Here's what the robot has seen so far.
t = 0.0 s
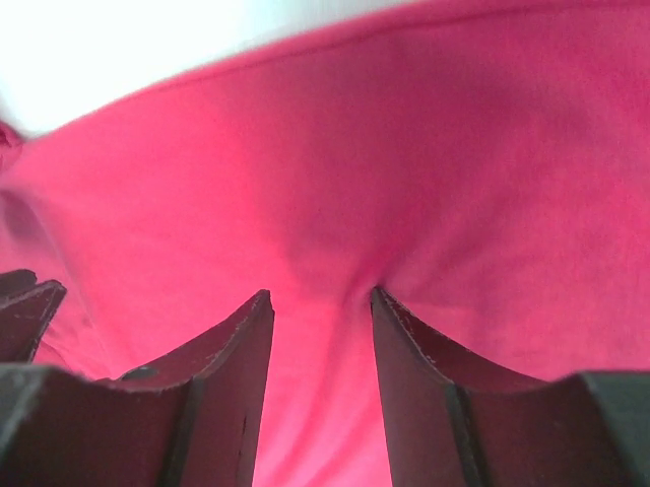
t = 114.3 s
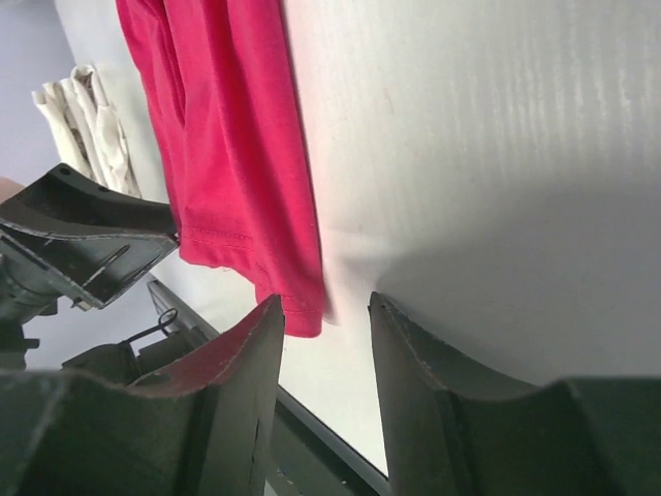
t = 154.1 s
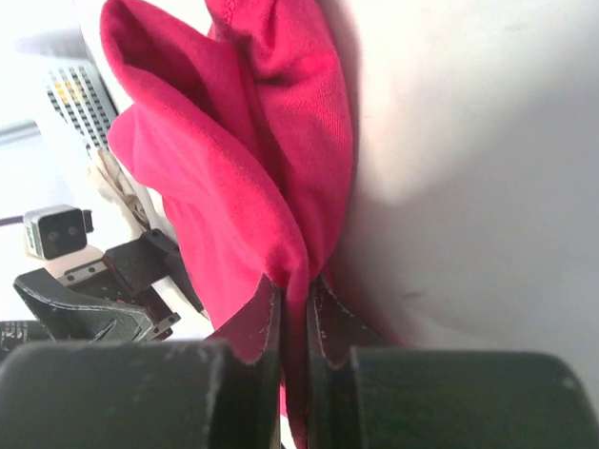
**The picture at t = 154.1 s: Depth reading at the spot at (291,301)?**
approximately 0.115 metres

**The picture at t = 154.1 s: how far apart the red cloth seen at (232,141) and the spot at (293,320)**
approximately 0.060 metres

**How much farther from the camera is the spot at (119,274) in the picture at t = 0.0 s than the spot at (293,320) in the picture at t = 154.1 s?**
0.106 metres

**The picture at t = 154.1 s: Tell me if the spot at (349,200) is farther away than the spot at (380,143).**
yes

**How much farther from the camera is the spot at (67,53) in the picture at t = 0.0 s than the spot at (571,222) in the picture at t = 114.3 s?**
0.073 metres

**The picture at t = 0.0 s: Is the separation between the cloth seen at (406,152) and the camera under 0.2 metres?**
yes

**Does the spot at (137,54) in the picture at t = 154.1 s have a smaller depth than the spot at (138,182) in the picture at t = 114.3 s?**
yes

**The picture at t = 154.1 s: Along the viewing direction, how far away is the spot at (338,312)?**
approximately 0.097 metres

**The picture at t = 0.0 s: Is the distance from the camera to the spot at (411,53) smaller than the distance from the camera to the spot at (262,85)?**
yes

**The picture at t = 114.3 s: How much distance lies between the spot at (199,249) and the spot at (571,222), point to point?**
approximately 0.213 metres

